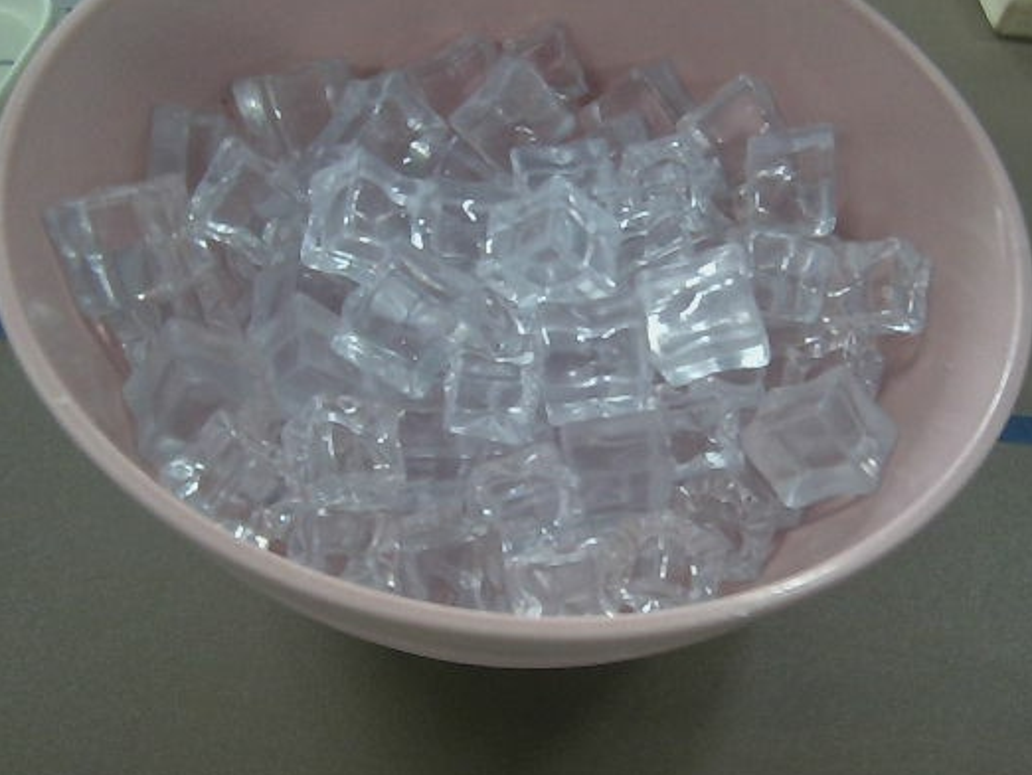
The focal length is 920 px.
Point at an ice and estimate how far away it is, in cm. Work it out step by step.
Pixel: (817, 439)
Edge pixels: (778, 387), (862, 493)
Apparent span = sqrt((862 - 778)^2 + (493 - 387)^2) = 135 px
Physical span: about 3.0 cm
Depth = focal length * physical span / apparent span = 920 * 3.0 / 135 = 20.4 cm
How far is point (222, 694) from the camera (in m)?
0.220
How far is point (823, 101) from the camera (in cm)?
23.8
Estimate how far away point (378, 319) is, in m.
0.197
